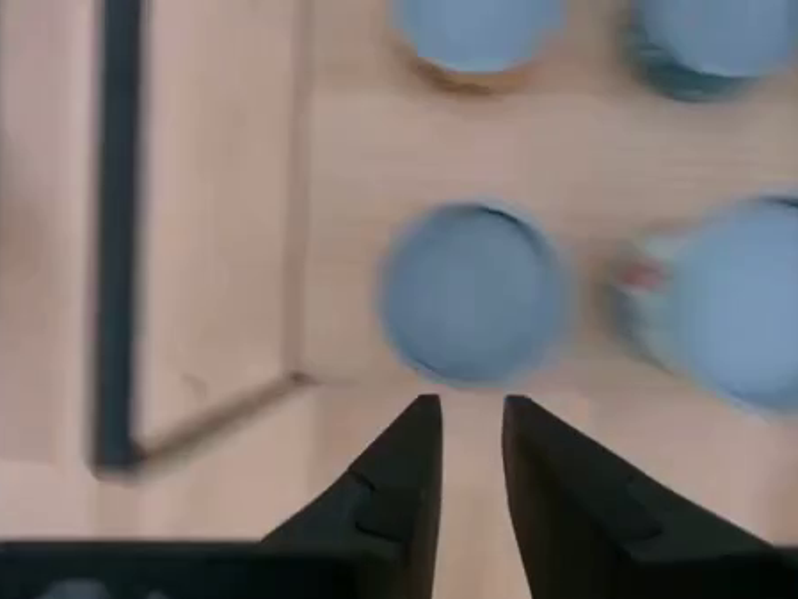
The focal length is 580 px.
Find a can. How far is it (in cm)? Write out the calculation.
Location: (756, 294)
Endpoints: (721, 208), (796, 412)
Span in pixels = √((796 − 721)² + (412 − 208)²) = 217 px
Real span ≈ 6.2 cm
Depth = focal length × real span ÷ span in pixels = 580 × 6.2 ÷ 217 = 16.6 cm
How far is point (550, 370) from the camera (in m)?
0.248
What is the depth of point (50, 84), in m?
0.306
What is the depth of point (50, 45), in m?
0.305
